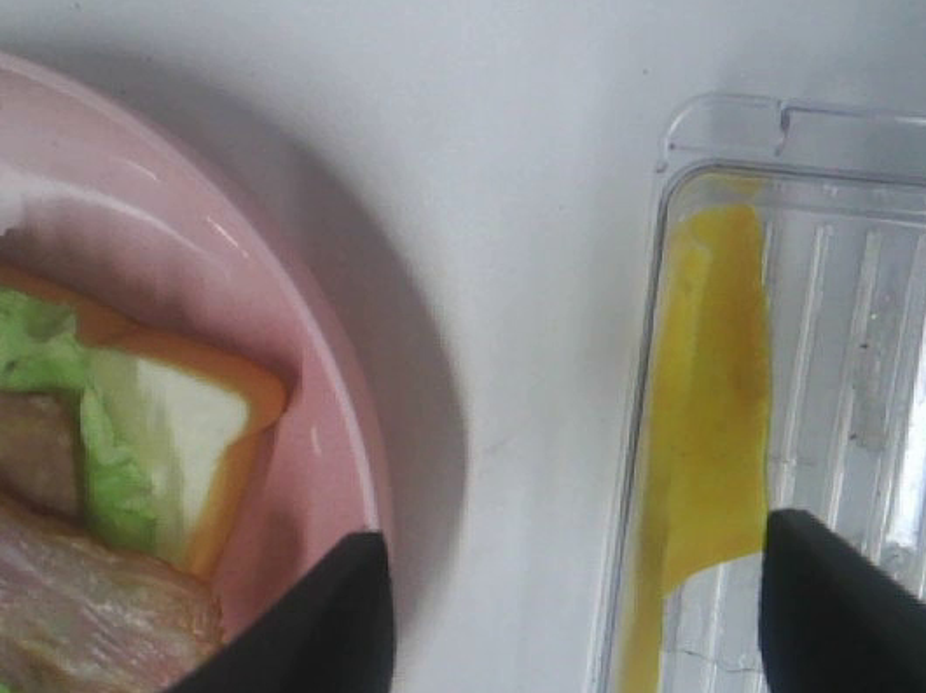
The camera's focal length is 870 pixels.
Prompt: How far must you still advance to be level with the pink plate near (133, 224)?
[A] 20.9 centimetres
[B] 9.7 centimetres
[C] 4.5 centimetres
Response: [B] 9.7 centimetres

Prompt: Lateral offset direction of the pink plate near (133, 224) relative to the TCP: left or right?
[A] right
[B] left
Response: [B] left

